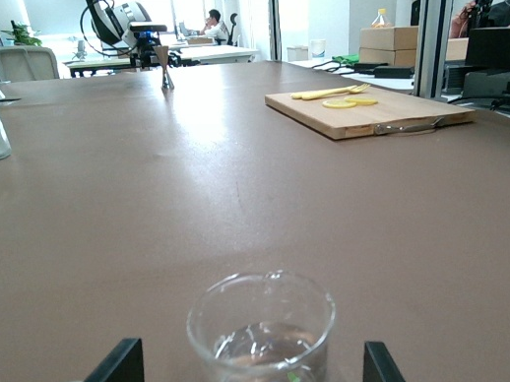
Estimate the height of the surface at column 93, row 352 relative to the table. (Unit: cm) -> Approx. 0.0 cm
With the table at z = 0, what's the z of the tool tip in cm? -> Approx. 1.8 cm
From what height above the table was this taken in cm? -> Approx. 14.3 cm
